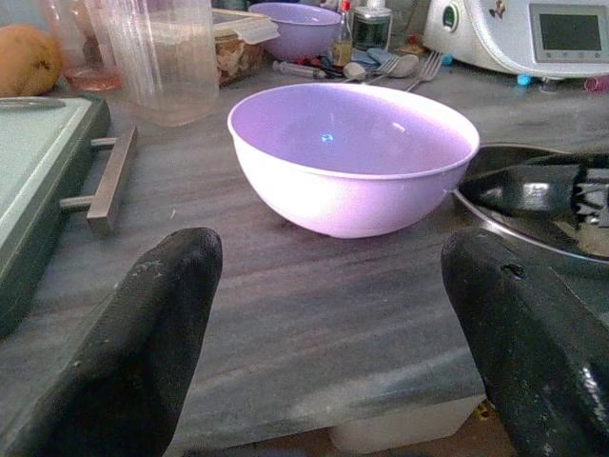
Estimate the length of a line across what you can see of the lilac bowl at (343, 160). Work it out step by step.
Actual size: about 11.4 cm
Endpoints: (238, 160), (471, 160)
Size in pixels = 471 - 238 = 233 px
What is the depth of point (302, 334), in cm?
17.1
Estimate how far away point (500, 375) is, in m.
0.073
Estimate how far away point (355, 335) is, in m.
0.172
